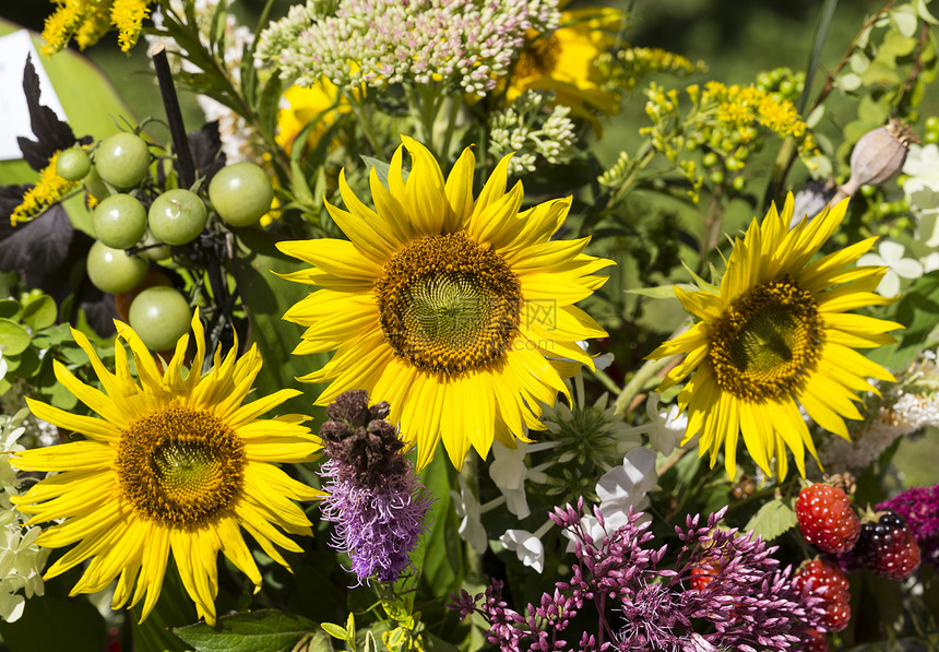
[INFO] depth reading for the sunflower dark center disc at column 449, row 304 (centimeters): 36.9
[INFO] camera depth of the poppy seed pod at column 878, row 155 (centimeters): 40.7
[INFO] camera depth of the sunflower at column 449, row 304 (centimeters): 36.9
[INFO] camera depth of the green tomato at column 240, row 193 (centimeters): 35.1
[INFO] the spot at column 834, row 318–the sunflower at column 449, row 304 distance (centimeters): 12.8
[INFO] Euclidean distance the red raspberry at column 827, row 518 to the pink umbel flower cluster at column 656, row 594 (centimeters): 6.2
